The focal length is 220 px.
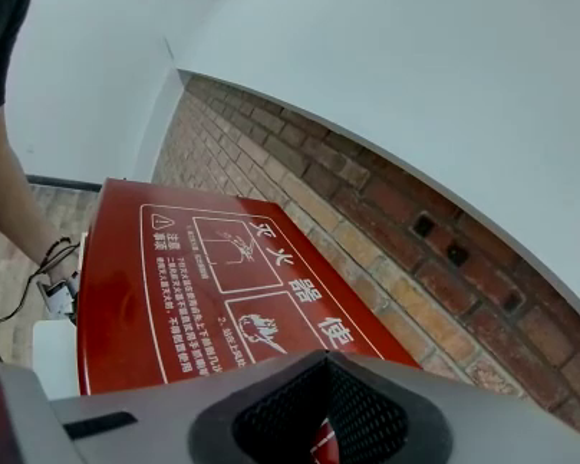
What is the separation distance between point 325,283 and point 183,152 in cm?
154.8

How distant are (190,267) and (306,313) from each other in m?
0.079

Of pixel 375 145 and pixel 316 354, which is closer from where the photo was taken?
pixel 316 354

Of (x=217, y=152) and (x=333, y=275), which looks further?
(x=217, y=152)

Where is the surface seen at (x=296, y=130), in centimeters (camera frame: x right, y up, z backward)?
(1.3, 30.0, -61.4)

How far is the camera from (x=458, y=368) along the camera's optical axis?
10.30 inches

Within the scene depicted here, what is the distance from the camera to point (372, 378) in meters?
0.070

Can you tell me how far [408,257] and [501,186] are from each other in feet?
0.712

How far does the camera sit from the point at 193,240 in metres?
0.151

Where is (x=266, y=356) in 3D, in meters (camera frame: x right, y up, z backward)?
(-0.013, -0.062, -0.100)

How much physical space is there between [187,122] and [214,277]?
1707 mm

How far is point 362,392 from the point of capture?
0.067m

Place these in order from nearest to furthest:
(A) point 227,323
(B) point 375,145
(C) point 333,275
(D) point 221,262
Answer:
(A) point 227,323 < (D) point 221,262 < (C) point 333,275 < (B) point 375,145

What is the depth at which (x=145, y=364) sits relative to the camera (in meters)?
0.075

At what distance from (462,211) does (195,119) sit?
5.024ft

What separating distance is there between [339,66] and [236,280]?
1.337 feet

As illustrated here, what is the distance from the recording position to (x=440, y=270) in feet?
1.029

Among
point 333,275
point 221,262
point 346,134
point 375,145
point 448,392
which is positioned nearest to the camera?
point 448,392

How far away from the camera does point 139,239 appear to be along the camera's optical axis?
129 millimetres

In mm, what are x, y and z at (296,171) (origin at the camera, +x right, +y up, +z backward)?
(15, 166, -591)

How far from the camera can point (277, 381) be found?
0.074 meters

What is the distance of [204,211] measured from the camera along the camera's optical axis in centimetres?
18.8

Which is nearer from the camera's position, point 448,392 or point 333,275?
point 448,392
